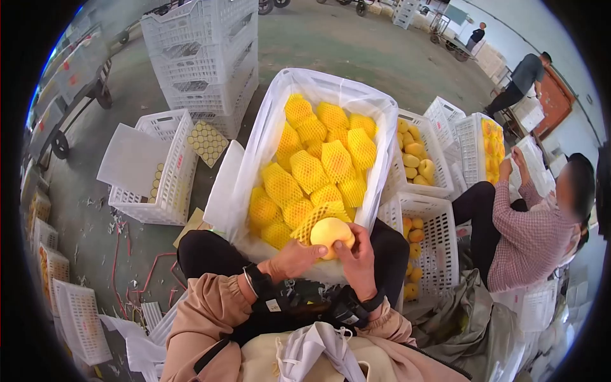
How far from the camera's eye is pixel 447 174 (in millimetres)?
782

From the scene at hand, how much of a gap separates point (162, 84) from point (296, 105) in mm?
652

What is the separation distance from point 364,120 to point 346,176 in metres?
0.197

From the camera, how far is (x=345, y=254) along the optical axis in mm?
321

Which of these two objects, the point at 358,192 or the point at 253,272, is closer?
the point at 253,272

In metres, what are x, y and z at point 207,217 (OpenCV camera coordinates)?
(-0.266, 0.068, 0.430)

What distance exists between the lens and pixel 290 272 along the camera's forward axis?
1.058 ft

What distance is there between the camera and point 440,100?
108.2cm

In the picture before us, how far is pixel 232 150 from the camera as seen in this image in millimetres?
512

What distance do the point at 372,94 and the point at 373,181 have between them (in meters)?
0.253

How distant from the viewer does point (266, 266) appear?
31.2 cm

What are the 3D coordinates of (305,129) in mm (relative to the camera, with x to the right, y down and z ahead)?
(-30, -184, 576)

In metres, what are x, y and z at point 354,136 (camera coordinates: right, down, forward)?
(0.114, -0.154, 0.539)

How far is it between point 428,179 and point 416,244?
12.68 inches

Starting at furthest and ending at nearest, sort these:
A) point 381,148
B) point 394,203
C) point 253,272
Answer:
point 394,203, point 381,148, point 253,272

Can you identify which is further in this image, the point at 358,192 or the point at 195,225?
the point at 195,225

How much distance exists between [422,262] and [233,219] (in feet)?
2.906

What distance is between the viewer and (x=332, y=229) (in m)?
0.328

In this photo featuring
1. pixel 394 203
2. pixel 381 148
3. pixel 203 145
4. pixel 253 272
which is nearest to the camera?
pixel 253 272

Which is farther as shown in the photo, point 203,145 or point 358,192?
point 203,145

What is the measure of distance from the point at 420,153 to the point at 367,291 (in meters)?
0.797

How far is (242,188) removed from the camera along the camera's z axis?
466mm

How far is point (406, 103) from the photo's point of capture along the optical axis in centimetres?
145.8
